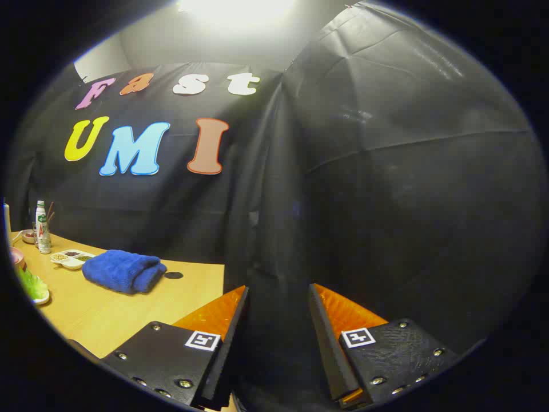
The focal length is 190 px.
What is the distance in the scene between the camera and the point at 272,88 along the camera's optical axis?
1.878ft

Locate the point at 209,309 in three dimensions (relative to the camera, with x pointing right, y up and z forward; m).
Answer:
(-0.039, -0.068, 0.088)

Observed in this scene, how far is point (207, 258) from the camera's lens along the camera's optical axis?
0.56m

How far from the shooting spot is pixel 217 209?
575 mm

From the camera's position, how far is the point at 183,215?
1.806 ft

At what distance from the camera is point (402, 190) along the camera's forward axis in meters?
0.27

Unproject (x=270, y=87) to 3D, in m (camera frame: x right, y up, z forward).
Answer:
(-0.020, 0.512, 0.572)

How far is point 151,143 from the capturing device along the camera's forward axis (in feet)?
1.56

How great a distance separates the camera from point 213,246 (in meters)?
0.56

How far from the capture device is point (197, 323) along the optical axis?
0.228 feet

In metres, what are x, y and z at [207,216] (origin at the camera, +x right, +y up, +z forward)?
(-0.212, -0.035, 0.565)

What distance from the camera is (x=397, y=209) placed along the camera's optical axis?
275 millimetres
